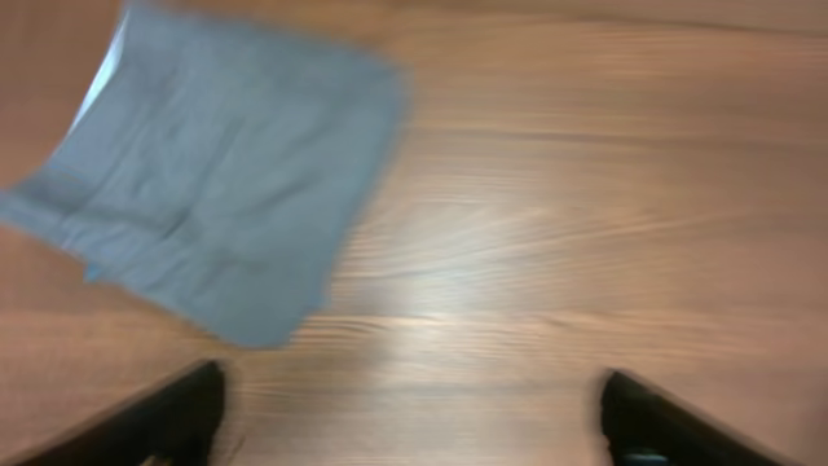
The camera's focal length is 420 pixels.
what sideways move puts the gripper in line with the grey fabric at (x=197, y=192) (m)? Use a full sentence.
The side-to-side move that centers the gripper on the grey fabric at (x=197, y=192) is 0.190 m left.
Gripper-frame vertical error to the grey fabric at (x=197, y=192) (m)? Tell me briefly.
The gripper should go 0.055 m down.
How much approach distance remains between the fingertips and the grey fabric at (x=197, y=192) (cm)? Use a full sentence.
The remaining forward travel before the fingers are even with the grey fabric at (x=197, y=192) is 27.1 cm.
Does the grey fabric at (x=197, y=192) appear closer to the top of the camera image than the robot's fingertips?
Yes.
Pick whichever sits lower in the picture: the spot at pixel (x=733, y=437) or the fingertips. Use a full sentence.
The spot at pixel (x=733, y=437) is lower in the picture.
